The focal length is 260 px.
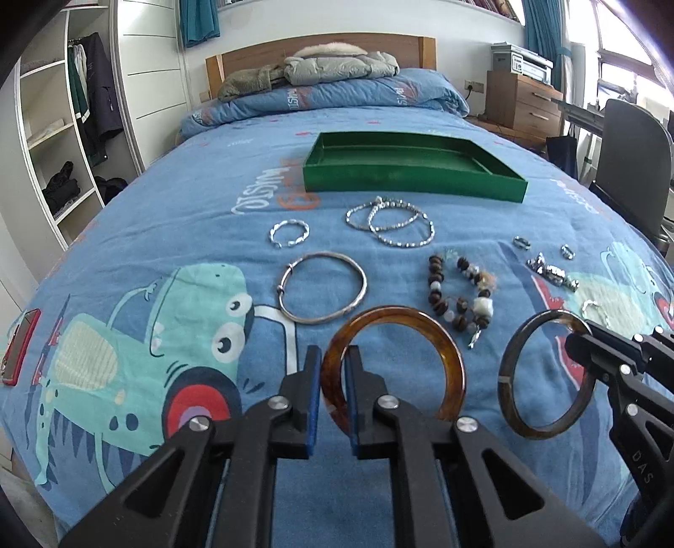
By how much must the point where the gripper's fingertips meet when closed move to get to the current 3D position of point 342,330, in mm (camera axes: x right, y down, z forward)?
(5, -12, -6)

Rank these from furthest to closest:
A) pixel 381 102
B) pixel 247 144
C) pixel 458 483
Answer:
pixel 381 102 > pixel 247 144 > pixel 458 483

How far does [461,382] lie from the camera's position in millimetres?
116

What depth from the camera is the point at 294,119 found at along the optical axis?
2.750 ft

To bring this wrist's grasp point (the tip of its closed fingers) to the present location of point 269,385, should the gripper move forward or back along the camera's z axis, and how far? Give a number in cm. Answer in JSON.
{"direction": "forward", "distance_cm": 1.9}

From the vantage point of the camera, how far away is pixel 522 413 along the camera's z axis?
11.1 cm

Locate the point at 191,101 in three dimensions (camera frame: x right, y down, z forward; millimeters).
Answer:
(-1089, -1396, 1385)

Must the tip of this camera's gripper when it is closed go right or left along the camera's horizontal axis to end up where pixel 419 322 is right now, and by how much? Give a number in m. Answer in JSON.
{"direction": "right", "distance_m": 0.046}

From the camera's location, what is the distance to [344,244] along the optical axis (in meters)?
0.230

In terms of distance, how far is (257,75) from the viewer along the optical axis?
97.5 centimetres

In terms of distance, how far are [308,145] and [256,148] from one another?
132 millimetres

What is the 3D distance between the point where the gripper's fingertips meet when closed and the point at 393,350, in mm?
47

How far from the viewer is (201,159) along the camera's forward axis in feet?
1.803

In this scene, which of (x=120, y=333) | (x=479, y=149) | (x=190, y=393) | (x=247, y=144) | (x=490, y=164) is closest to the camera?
(x=190, y=393)

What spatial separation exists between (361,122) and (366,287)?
0.734m

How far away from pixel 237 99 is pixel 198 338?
1.377m

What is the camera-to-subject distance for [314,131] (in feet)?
1.987

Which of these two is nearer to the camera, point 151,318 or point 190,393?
point 190,393

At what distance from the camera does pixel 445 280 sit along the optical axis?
0.189m

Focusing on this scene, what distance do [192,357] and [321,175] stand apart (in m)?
0.236

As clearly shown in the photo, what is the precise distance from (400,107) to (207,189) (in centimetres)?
112.6

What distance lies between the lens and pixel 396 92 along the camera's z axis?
3.382ft

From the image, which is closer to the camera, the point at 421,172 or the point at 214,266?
the point at 214,266

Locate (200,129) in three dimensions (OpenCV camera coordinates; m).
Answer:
(-0.709, -0.821, 1.060)

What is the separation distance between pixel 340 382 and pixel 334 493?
63 millimetres

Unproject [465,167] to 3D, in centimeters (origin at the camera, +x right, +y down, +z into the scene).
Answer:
(22.7, -20.1, 37.3)
